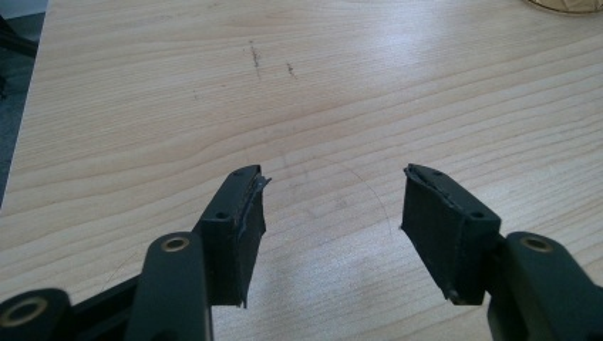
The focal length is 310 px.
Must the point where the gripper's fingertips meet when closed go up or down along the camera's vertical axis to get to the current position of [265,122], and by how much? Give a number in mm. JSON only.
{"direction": "up", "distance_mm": 30}

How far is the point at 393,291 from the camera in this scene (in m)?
0.13

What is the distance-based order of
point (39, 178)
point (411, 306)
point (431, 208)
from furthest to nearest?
point (39, 178), point (411, 306), point (431, 208)

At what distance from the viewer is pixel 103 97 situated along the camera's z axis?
19.7cm

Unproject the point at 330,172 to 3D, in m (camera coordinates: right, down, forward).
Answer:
(0.015, 0.001, 0.163)

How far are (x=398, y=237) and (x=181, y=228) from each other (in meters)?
0.10

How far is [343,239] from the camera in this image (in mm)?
144

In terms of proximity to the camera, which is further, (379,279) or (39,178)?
(39,178)

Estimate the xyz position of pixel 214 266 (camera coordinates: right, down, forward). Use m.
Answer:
(-0.021, 0.023, 0.074)

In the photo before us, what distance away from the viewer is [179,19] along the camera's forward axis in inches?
9.39

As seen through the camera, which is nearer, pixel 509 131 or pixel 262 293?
pixel 262 293

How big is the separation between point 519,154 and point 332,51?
130mm

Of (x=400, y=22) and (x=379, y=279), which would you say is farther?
(x=400, y=22)

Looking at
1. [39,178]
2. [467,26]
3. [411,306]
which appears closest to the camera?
[411,306]

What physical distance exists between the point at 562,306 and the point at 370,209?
10.1cm

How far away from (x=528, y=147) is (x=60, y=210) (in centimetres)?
25.0

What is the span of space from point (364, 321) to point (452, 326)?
0.04 metres

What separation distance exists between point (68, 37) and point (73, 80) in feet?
0.17

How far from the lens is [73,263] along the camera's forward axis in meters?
0.14

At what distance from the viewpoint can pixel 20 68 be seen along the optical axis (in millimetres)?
1121

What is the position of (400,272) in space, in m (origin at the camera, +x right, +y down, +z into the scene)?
(0.043, 0.045, 0.135)

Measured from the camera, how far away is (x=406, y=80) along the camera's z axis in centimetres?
19.6

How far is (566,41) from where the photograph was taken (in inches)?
8.31

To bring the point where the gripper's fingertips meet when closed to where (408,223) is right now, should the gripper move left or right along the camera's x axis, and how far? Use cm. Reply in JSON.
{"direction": "right", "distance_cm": 2.6}

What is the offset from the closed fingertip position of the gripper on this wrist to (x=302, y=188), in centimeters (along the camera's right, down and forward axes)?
(-1.0, 0.7, 4.7)

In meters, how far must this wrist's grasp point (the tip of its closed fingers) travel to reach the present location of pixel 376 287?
0.06

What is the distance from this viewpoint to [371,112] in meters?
0.18
